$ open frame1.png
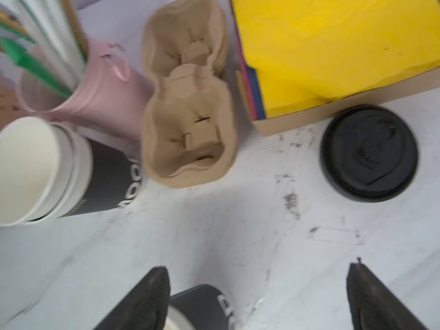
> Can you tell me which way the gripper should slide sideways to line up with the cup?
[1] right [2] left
2
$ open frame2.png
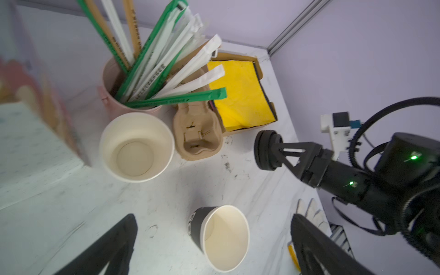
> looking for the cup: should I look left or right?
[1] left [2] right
1
